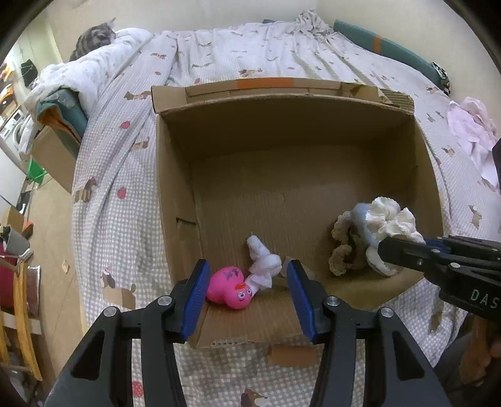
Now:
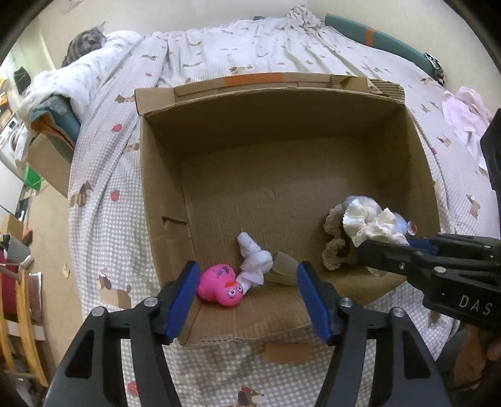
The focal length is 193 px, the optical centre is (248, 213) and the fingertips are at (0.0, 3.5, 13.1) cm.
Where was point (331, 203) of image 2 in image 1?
[339, 210]
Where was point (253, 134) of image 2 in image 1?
[266, 138]
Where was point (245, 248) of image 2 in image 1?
[255, 251]
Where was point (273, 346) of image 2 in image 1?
[279, 349]
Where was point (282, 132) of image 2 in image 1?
[294, 138]
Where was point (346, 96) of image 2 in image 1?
[358, 105]
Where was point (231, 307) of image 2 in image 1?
[240, 309]
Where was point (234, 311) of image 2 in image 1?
[242, 314]
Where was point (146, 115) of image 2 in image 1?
[162, 113]
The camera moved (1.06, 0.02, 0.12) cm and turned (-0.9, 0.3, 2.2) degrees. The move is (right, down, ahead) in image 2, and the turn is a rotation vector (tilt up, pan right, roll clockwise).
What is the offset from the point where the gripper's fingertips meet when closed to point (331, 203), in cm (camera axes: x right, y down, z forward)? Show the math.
Match in image 1: (339, 210)
Lens distortion: small
With the camera's turn undone = (339, 210) rotated by (0.9, -0.3, -2.2) degrees = (338, 204)
Shift in x = 338 − 331 = 7 px, too small to triangulate
Estimated depth ≈ 23.1 cm
Right of the camera ≈ 10.6 cm
Down from the camera ≈ -1.2 cm
Offset = (right, down, depth) − fingertips = (10.6, -1.2, 23.1) − (0.0, 3.5, 13.1) = (10.6, -4.7, 10.0) cm
If I closed now, would that point be between the fingertips? no
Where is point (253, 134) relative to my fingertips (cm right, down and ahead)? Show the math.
Match in image 1: (266, 138)
Lens distortion: small
With the camera's turn undone = (266, 138) rotated by (0.9, -0.3, -2.2) degrees = (262, 134)
Shift in x = 262 − 253 = 9 px, too small to triangulate
Estimated depth ≈ 20.4 cm
Right of the camera ≈ 0.6 cm
Down from the camera ≈ -8.8 cm
Offset = (right, down, depth) − fingertips = (0.6, -8.8, 20.4) − (0.0, 3.5, 13.1) = (0.6, -12.3, 7.3) cm
If I closed now, would that point be between the fingertips? no
